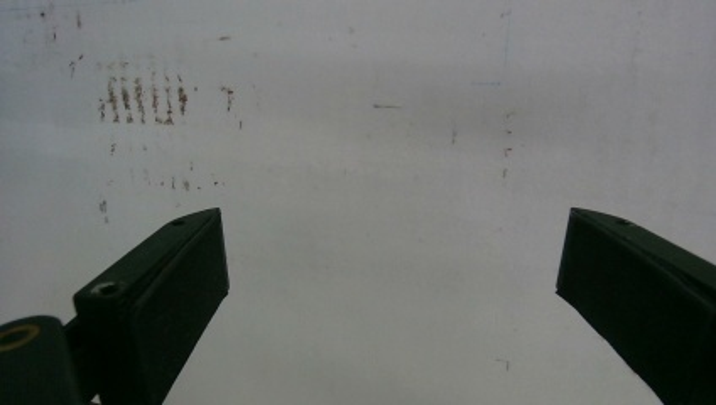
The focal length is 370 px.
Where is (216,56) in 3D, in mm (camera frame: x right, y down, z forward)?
(-84, -89, 220)

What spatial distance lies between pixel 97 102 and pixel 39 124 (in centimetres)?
5.7

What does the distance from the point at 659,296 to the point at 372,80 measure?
0.162 m

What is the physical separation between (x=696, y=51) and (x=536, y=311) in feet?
0.456

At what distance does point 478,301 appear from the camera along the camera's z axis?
7.88 inches

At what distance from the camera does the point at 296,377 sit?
0.238 meters

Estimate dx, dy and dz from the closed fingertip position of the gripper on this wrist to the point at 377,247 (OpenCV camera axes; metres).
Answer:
(0.003, 0.017, 0.098)

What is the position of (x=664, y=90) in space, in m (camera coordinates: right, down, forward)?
(0.139, -0.051, 0.165)

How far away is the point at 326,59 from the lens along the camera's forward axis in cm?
20.3

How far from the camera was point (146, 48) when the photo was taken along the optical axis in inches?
9.14

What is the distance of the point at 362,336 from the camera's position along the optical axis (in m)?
0.221

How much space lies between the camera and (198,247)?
0.267 feet

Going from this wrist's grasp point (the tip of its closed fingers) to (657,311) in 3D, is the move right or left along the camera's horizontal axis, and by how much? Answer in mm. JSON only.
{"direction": "right", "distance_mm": 47}

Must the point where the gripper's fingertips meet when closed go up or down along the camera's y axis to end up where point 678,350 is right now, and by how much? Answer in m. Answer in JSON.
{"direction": "down", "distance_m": 0.018}

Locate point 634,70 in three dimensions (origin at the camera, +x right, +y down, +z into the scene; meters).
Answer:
(0.127, -0.061, 0.167)

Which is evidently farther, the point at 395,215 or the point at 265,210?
the point at 265,210

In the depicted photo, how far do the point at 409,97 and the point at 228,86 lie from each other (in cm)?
10.9

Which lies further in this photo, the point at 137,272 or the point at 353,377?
the point at 353,377

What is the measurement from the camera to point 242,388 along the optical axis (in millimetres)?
251

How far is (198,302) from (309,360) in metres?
0.172

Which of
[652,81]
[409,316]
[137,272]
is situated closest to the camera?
[137,272]

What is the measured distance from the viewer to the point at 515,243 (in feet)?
0.626

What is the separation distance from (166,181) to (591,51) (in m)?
0.253

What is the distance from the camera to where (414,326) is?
0.212 meters

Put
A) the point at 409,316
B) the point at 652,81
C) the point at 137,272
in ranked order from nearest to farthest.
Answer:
1. the point at 137,272
2. the point at 652,81
3. the point at 409,316

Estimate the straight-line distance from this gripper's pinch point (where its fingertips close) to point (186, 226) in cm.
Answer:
5.6

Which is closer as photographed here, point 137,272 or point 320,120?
point 137,272
